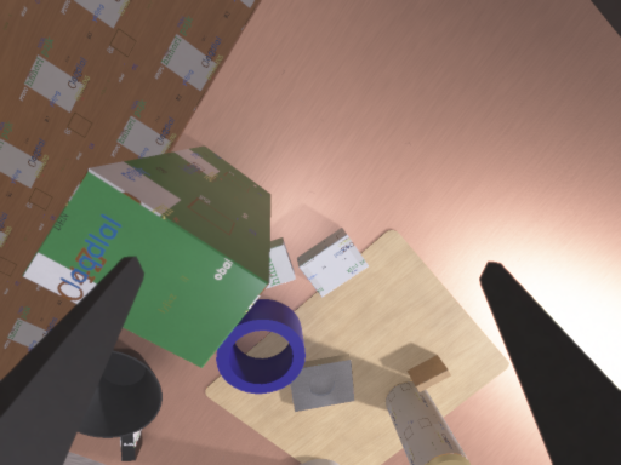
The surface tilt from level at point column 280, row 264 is 0 deg.
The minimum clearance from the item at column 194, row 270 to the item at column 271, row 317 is 0.091 meters.
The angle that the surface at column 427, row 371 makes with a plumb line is 1 deg.
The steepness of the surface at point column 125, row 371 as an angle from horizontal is 0 deg.
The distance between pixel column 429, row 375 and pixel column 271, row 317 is 0.246 meters.
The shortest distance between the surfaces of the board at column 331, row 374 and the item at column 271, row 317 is 0.008 meters.
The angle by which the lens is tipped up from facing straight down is 18 deg.
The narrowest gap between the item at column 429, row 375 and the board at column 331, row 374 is 0.083 meters.
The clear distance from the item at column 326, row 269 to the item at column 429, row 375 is 0.194 meters.
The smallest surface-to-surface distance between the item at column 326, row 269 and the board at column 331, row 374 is 0.112 meters.
